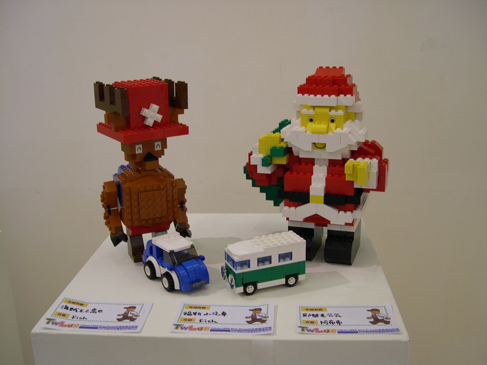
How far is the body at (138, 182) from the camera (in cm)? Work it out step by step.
Endpoints: (128, 80), (140, 261)
True size ≈ 21.9 cm
Size in the image = √((140 − 128)² + (261 − 80)²) = 181 px
Focal length ≈ 530 px
Depth = focal length × true size / size in the image = 530 × 21.9 / 181 = 64.1 cm
